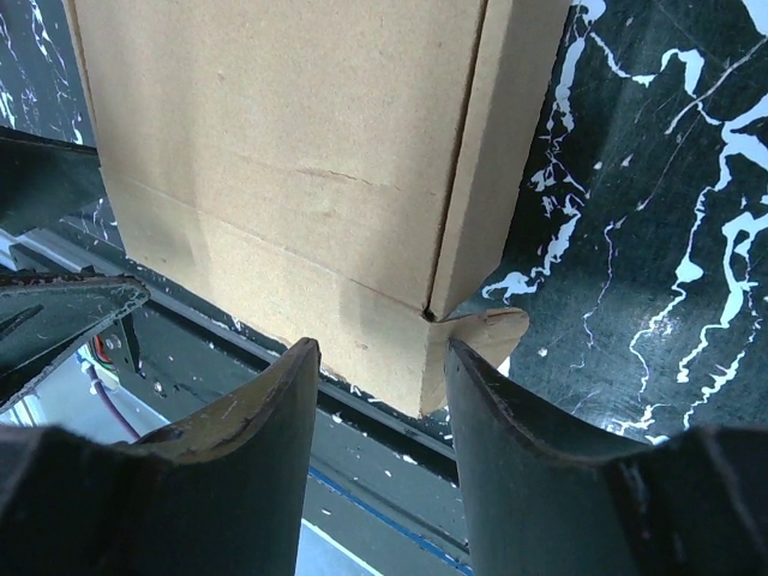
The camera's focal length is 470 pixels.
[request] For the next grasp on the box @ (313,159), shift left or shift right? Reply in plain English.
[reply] Horizontally, the box @ (313,159) is offset from the gripper to the left.
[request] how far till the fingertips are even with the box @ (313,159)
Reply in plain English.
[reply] Projected onto the approach axis, the distance from the fingertips to the box @ (313,159) comes to 40 millimetres.
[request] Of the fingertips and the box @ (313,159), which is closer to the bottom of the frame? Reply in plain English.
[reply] The fingertips are closer to the bottom edge than the box @ (313,159).
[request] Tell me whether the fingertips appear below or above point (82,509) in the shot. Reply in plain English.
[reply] In the shot, the fingertips are above point (82,509).
